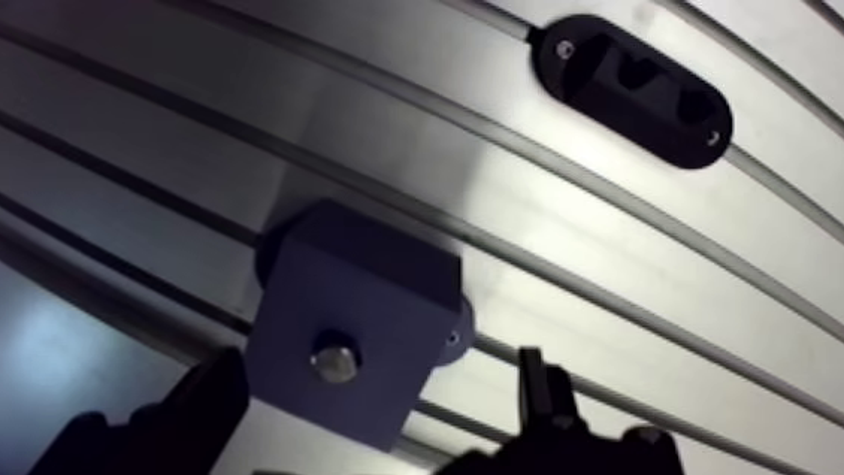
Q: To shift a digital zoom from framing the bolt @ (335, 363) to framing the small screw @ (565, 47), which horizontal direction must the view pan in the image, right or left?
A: right
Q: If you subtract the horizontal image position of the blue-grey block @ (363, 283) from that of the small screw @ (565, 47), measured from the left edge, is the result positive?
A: yes
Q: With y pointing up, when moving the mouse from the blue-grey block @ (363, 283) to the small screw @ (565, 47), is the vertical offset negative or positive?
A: positive
